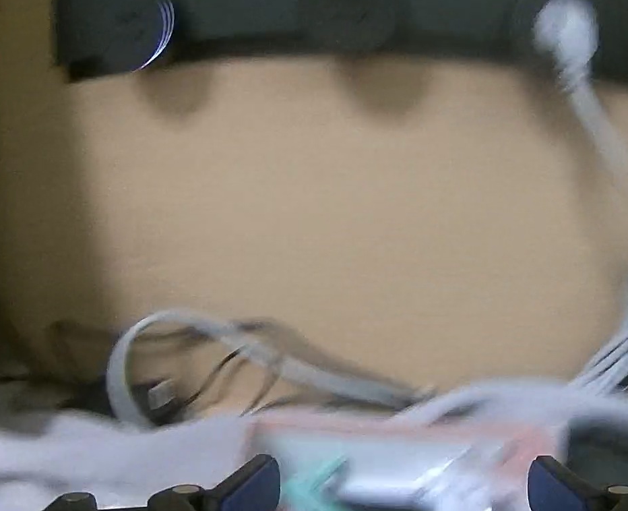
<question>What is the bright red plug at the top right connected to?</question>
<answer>The plug is white, not red; it's on the black strip</answer>
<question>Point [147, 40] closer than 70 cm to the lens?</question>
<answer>yes</answer>
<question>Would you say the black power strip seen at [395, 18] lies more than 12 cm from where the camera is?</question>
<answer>yes</answer>
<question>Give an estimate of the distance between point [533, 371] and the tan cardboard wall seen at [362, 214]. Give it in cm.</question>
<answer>19.8</answer>
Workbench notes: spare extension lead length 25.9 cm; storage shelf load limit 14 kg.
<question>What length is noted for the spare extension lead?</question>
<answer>The spare extension lead is noted as 25.9 cm long.</answer>
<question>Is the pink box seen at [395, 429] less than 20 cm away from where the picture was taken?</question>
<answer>no</answer>
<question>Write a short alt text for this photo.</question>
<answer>A blurry gripper's-eye view of pale and dark cables in front of a plain tan surface.</answer>
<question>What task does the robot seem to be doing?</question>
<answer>Possibly handling or sorting cables</answer>
